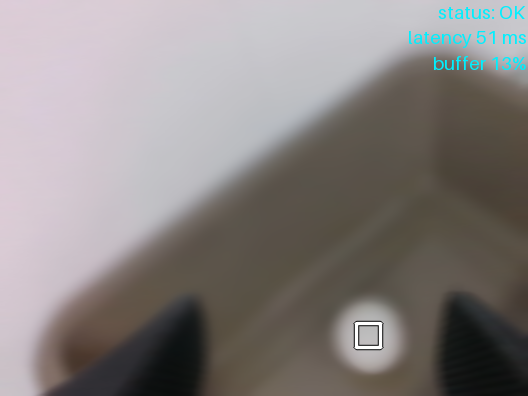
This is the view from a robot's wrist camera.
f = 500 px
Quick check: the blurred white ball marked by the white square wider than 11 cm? No.
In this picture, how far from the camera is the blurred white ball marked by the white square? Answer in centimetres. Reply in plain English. The depth is 27.8 cm.
